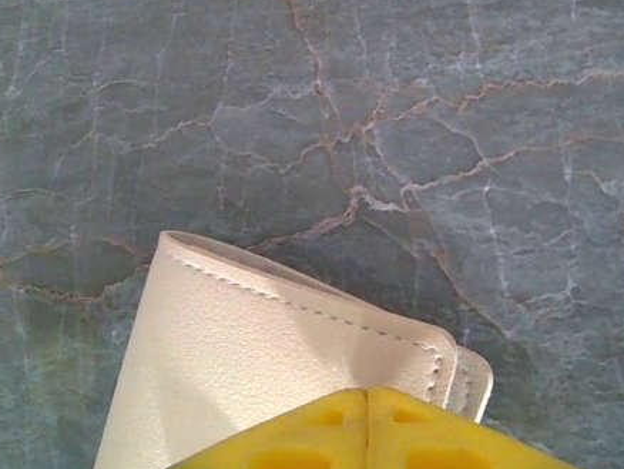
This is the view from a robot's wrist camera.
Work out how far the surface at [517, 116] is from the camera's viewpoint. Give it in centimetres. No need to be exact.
approx. 11 cm
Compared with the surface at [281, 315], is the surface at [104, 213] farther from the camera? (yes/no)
yes
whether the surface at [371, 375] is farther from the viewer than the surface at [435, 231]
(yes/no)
no
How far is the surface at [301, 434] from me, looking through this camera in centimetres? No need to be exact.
approx. 8 cm
